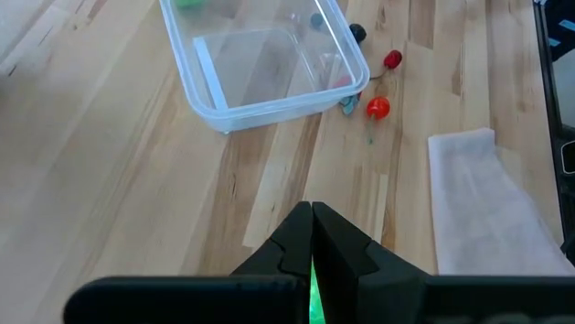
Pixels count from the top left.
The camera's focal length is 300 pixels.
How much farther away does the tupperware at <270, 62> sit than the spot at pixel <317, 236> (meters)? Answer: around 0.253 metres
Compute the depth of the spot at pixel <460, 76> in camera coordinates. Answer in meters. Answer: around 0.401 metres
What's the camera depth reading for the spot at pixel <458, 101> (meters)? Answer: around 0.383 metres
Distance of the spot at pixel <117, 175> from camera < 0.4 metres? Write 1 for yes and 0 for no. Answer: 1
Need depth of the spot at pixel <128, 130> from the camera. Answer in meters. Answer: around 0.276 metres
